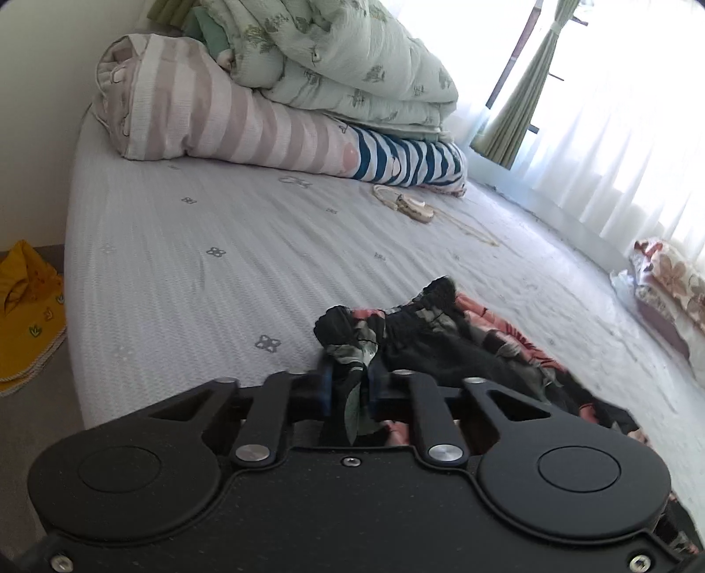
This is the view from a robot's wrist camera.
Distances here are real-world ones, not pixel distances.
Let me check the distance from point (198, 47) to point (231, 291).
approximately 14.9 inches
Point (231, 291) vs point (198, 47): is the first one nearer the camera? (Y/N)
Y
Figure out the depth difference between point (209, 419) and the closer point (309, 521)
approximately 1.0 inches
